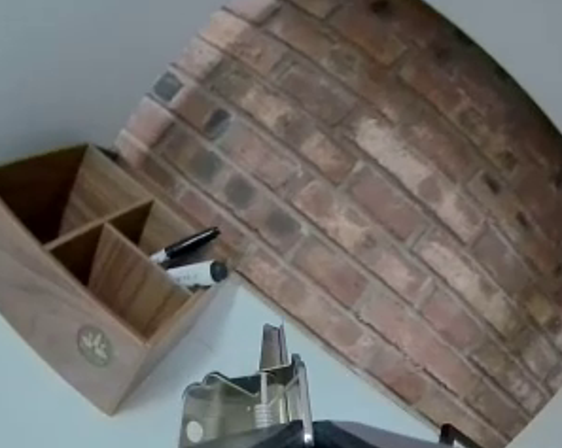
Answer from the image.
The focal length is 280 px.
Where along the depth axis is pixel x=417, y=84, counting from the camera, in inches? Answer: 14.7 in
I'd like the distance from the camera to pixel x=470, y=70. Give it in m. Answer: 0.364 m
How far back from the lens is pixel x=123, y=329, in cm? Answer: 15.0 cm
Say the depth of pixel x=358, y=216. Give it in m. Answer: 0.379 m
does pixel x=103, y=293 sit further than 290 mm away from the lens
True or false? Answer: false
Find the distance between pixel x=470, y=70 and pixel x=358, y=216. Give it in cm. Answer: 28.4 cm
